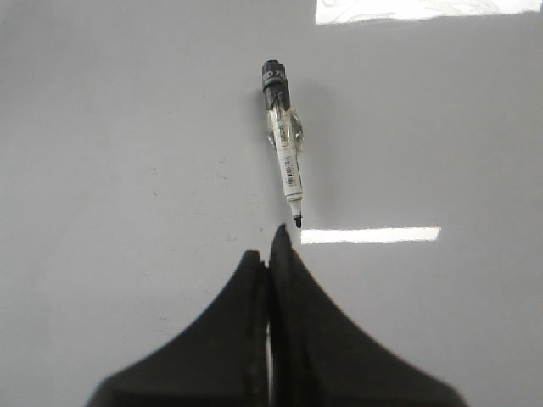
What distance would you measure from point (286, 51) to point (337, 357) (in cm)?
32.9

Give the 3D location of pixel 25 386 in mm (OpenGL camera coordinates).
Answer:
(-189, -155, -320)

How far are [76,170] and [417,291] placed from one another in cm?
29.3

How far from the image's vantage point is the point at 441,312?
0.326 m

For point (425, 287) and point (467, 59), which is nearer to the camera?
point (425, 287)

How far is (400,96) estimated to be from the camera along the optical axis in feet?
1.165

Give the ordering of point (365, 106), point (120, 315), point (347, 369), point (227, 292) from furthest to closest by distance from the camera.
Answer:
point (365, 106) > point (120, 315) > point (227, 292) > point (347, 369)

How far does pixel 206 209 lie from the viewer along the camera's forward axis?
0.341 m

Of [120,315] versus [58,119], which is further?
[58,119]

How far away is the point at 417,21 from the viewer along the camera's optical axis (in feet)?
1.204

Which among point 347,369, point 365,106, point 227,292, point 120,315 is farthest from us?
point 365,106

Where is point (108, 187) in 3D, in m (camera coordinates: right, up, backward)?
(-0.135, -0.003, -0.345)

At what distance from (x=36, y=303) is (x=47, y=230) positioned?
0.057 metres

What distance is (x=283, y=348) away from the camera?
0.086 meters

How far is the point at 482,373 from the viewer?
31.9cm

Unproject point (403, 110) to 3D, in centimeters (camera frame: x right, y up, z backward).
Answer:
(11.1, 6.3, -35.3)

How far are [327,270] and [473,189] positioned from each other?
5.35 inches

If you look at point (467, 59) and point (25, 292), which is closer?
point (25, 292)

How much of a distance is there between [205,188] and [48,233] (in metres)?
0.131

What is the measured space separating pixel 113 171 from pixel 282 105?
5.92 inches

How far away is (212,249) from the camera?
33.6 cm

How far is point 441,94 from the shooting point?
355mm

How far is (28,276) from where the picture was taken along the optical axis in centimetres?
33.4
